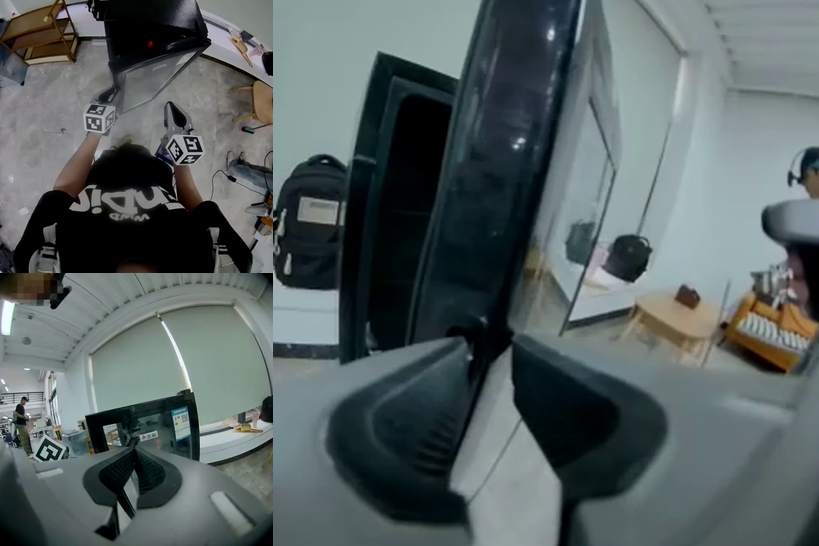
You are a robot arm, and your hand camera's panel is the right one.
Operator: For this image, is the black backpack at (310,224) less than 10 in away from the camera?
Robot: No.
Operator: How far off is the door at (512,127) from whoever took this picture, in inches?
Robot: It's roughly 3 in from the lens.
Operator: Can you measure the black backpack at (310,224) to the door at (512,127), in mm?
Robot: They're about 865 mm apart.
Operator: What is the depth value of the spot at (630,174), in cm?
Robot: Looks like 189 cm.
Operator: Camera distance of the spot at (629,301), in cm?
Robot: Around 225 cm.
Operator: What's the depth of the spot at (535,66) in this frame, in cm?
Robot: Looks like 7 cm.
